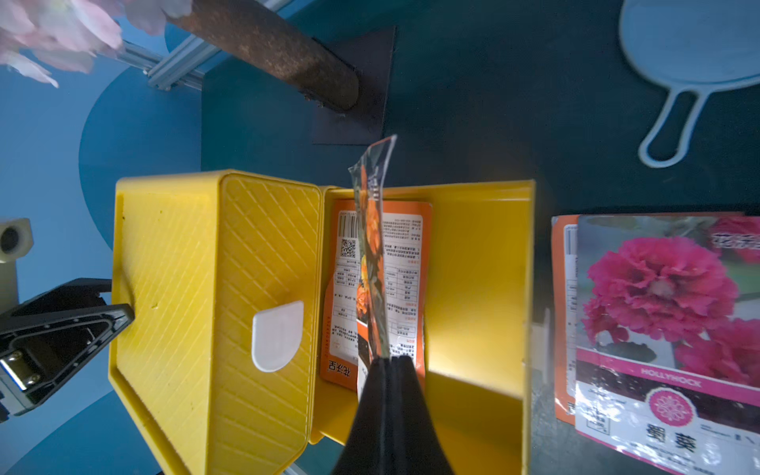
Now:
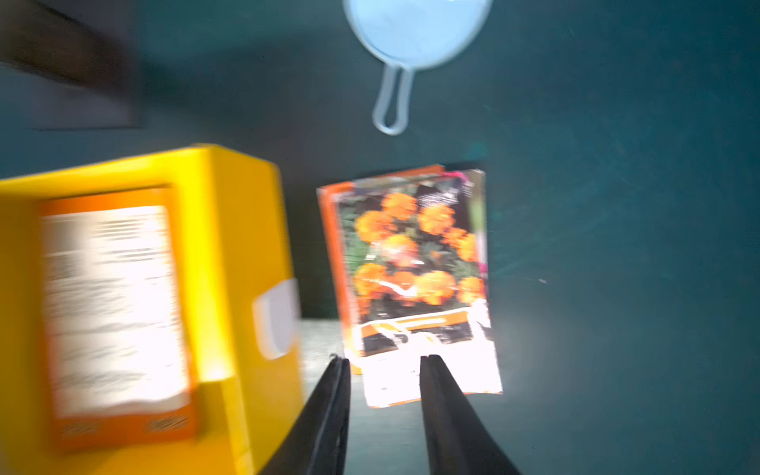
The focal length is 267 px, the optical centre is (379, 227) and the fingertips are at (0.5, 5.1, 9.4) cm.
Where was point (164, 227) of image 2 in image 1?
[418, 233]
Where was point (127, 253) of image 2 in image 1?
[392, 248]
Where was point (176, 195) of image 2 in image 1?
[432, 209]
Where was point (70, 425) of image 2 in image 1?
[334, 362]
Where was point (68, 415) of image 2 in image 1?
[336, 354]
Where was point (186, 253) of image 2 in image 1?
[435, 259]
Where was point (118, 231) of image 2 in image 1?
[388, 230]
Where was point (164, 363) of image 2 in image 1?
[403, 343]
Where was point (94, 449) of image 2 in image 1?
[342, 386]
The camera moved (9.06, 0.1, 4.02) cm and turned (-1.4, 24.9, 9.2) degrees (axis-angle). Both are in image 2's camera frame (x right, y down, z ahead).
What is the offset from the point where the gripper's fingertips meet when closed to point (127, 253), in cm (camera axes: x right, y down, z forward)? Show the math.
Same point in image 1: (392, 248)
Lens distortion: small
Corrected for the turn = (392, 248) rotated by (1.4, -24.9, -9.2) degrees = (274, 250)
Shift in x = 274 - 127 = 147 px
Pixels from centre = 274 - 379 = -105 px
Depth = (focal length * move right - pixels from centre * move ahead) / shift = (267 * 9.06 - (-105) * 4.02) / 147 = (2419.02 - (-422.1)) / 147 = 2841.12 / 147 = 19.3 cm
Right of the camera = (x - centre x) * depth / focal length = (127 - 379) * 19.3 / 267 = -18.2 cm
Down from the camera = (y - centre y) * depth / focal length = (253 - 227) * 19.3 / 267 = 1.9 cm
Offset = (right, down, depth) - fingertips = (-18.2, 1.9, 19.3) - (0.5, 5.1, 9.4) = (-18.7, -3.2, 9.9) cm
Is that point where the fingertips would close? no
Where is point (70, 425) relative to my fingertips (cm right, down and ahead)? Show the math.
Same point in image 1: (334, 362)
Lens distortion: small
Corrected for the turn = (334, 362) rotated by (1.4, -24.9, -9.2) degrees = (226, 393)
Shift in x = 226 - 70 = 156 px
Pixels from centre = 226 - 379 = -153 px
Depth = (focal length * move right - pixels from centre * move ahead) / shift = (267 * 9.06 - (-153) * 4.02) / 156 = (2419.02 - (-615.06)) / 156 = 3034.08 / 156 = 19.4 cm
Right of the camera ~ -22.5 cm
Down from the camera ~ 13.4 cm
Offset = (right, down, depth) - fingertips = (-22.5, 13.4, 19.4) - (0.5, 5.1, 9.4) = (-23.0, 8.3, 10.0) cm
Is that point where the fingertips would close? no
